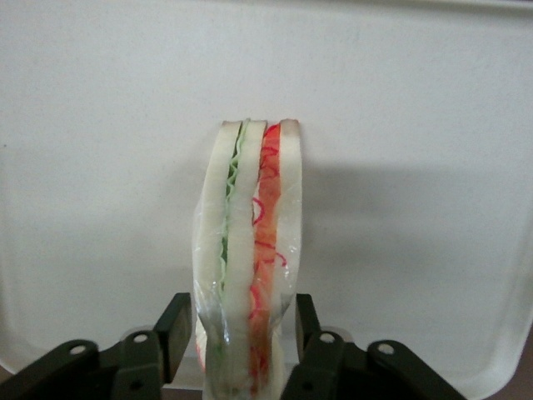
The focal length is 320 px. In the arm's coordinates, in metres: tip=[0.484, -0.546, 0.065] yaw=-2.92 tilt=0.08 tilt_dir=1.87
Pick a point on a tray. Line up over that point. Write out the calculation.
Tray: pixel (416, 125)
Going straight down, the gripper lands at: (244, 307)
Error right in the image ≈ 0.104 m
Error up in the image ≈ 0.087 m
Image right, in the arm's axes = (cos(yaw), sin(yaw)) = (cos(-2.92), sin(-2.92)) = (-0.976, -0.220)
Image up, in the arm's axes = (-sin(yaw), cos(yaw)) = (0.220, -0.976)
Move = error right × image right + error up × image up = 0.104 × (-0.976, -0.220) + 0.087 × (0.220, -0.976) = (-0.082, -0.108) m
Target = tip + move = (0.484, -0.546) + (-0.082, -0.108) = (0.402, -0.654) m
Distance to move = √((-0.082)² + (-0.108)²) = 0.136 m
Already lined up (within 0.02 m)? 0.136 ≥ 0.02, so no
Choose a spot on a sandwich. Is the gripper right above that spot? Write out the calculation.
Sandwich: pixel (247, 251)
Going straight down, the gripper lands at: (244, 307)
Error right in the image ≈ 0.003 m
Error up in the image ≈ 0.036 m
Image right, in the arm's axes = (cos(yaw), sin(yaw)) = (cos(-2.92), sin(-2.92)) = (-0.976, -0.220)
Image up, in the arm's axes = (-sin(yaw), cos(yaw)) = (0.220, -0.976)
Move = error right × image right + error up × image up = 0.003 × (-0.976, -0.220) + 0.036 × (0.220, -0.976) = (0.005, -0.036) m
Target = tip + move = (0.484, -0.546) + (0.005, -0.036) = (0.489, -0.582) m
Distance to move = √(0.005² + (-0.036)²) = 0.036 m
Lined up (within 0.02 m)? 0.036 ≥ 0.02, so no
